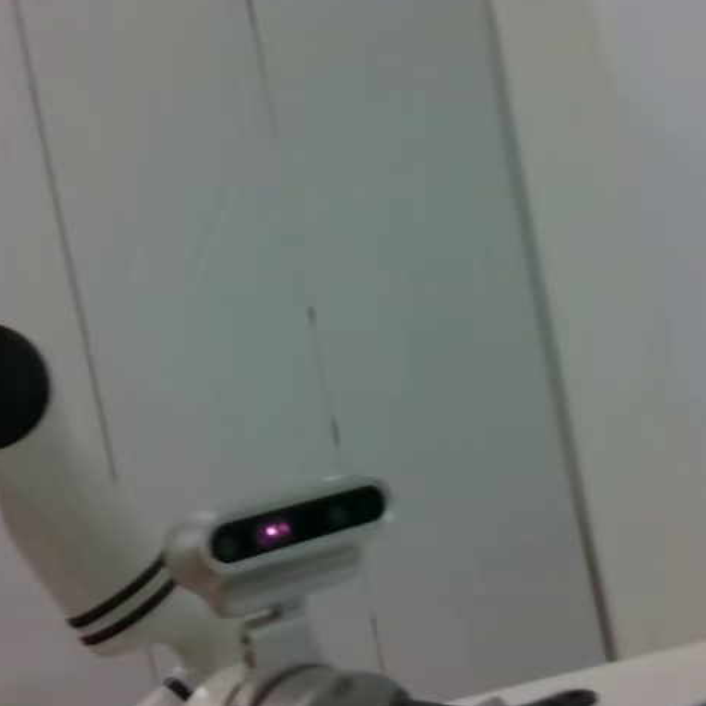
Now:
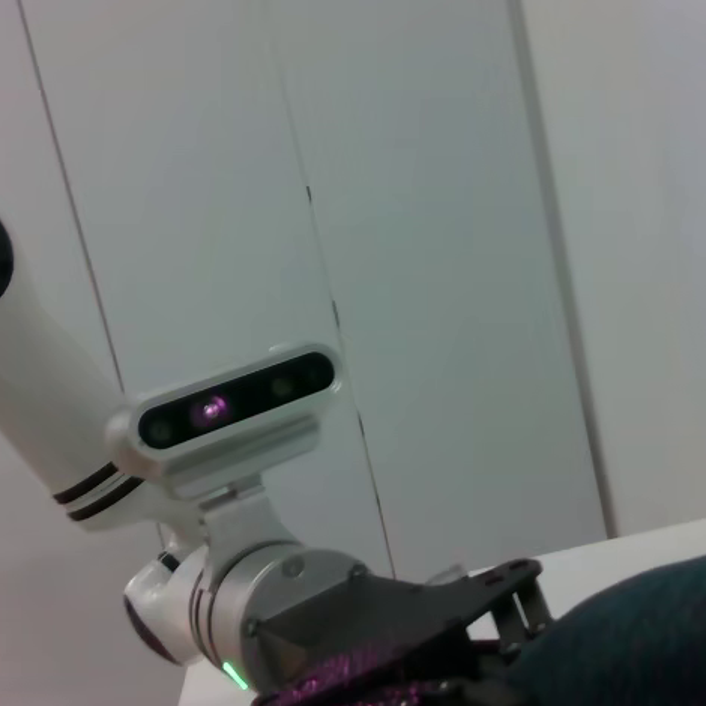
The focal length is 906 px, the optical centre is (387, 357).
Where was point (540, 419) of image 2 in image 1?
[536, 538]
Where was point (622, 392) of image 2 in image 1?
[617, 511]
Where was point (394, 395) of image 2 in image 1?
[390, 513]
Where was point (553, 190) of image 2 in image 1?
[544, 312]
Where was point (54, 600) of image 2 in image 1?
out of view
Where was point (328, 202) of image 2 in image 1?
[327, 323]
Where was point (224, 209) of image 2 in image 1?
[226, 330]
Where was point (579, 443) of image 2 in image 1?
[575, 562]
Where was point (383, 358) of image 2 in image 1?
[380, 475]
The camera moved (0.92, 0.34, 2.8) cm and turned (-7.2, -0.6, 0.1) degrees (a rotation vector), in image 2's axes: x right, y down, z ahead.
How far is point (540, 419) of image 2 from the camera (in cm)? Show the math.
Same point in image 1: (536, 538)
Lens distortion: small
Without the rotation = (536, 538) rotated by (7.2, 0.6, -0.1) degrees = (543, 422)
Parallax in x = 543 − 540 = 3 px, too small to triangulate
Estimated depth ≈ 145.0 cm
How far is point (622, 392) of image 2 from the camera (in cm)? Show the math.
Same point in image 1: (617, 511)
Lens distortion: small
Without the rotation = (617, 511) rotated by (7.2, 0.6, -0.1) degrees = (624, 396)
Parallax in y = 396 − 392 = 4 px, too small to triangulate
Estimated depth ≈ 129.0 cm
